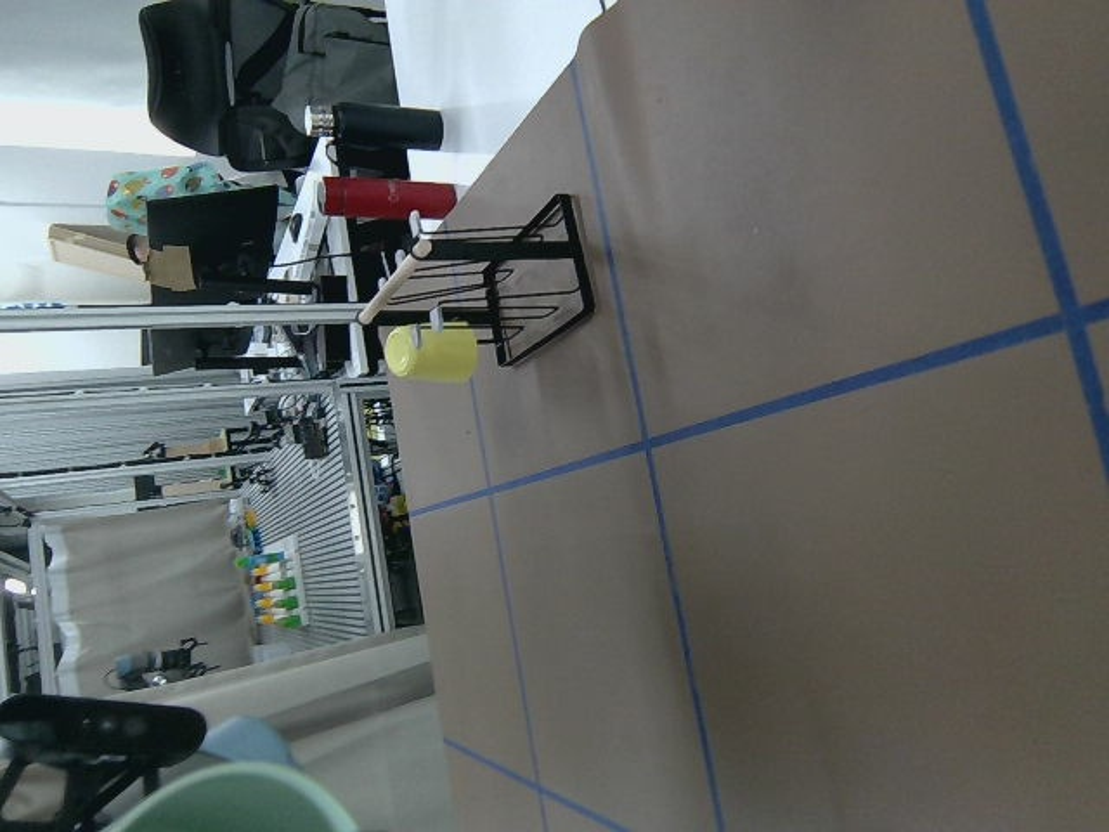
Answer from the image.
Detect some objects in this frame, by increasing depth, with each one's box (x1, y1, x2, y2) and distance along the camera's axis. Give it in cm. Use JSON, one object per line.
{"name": "yellow mug", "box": [385, 324, 478, 383], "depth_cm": 89.8}
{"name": "black metal rack", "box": [373, 194, 594, 366], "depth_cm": 94.3}
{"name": "red bottle", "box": [324, 177, 457, 220], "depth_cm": 129.3}
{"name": "black bottle", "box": [305, 102, 444, 151], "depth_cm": 136.0}
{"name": "black monitor", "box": [147, 185, 279, 279], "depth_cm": 211.5}

